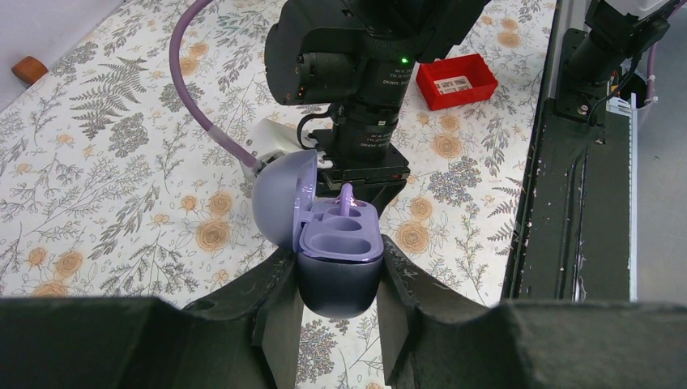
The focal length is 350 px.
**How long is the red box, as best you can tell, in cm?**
about 10.8 centimetres

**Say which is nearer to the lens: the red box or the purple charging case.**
the purple charging case

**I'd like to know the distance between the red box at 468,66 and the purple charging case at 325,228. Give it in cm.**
about 50.7 centimetres

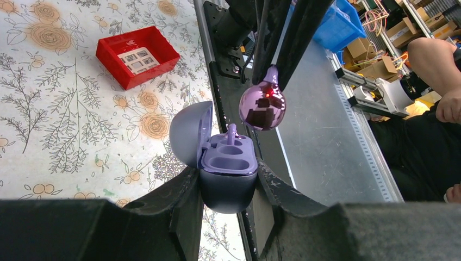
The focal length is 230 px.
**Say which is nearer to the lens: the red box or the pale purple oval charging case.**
the pale purple oval charging case

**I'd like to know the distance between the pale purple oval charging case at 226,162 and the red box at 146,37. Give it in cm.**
about 33.4 centimetres

